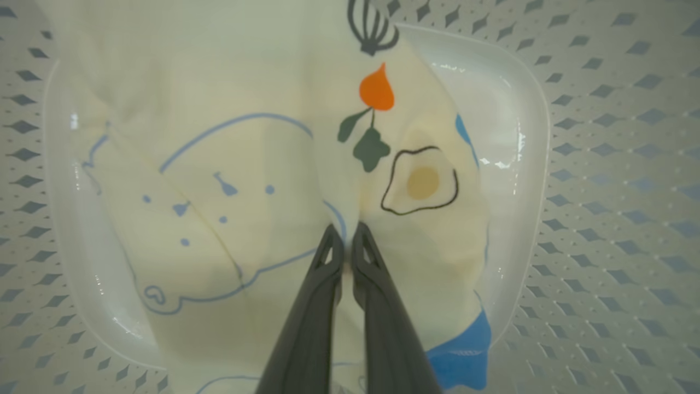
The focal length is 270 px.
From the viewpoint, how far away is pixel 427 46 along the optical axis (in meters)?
0.11

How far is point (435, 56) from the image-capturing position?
0.356 ft

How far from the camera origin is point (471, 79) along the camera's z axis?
4.36 inches

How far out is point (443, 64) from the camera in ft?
0.36

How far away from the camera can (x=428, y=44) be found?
0.11 m

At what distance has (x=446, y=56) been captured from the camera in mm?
108
